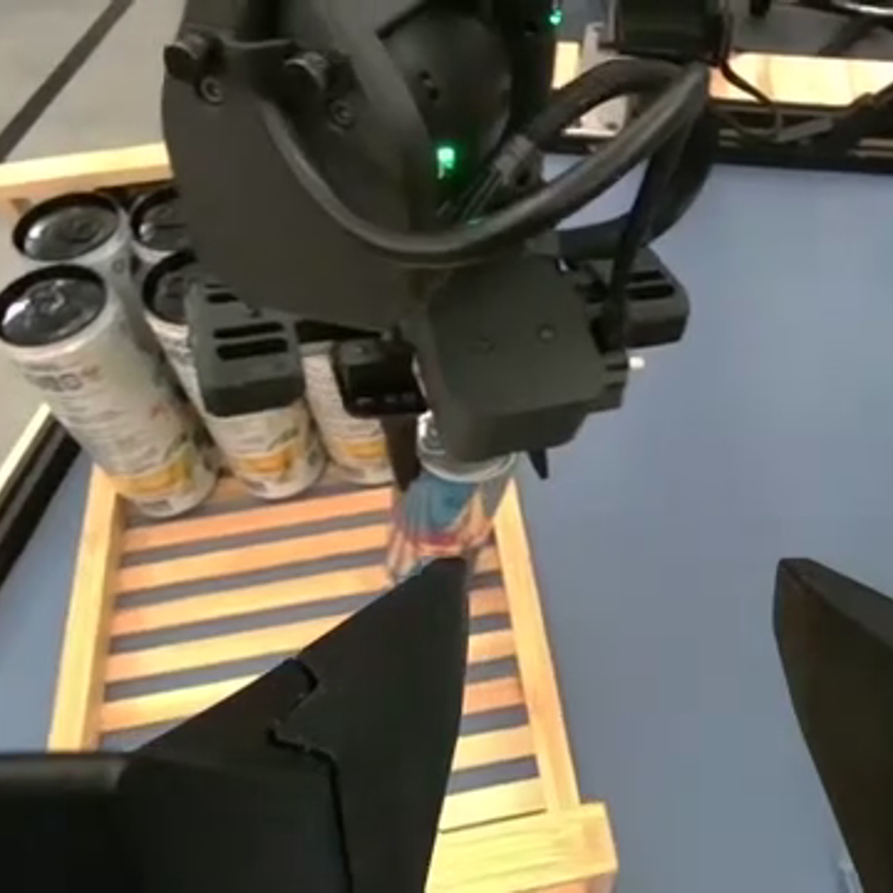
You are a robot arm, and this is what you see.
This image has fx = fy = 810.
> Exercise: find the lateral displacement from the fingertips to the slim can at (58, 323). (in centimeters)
24.2 centimeters left
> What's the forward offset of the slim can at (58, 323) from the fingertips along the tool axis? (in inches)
10.9 inches
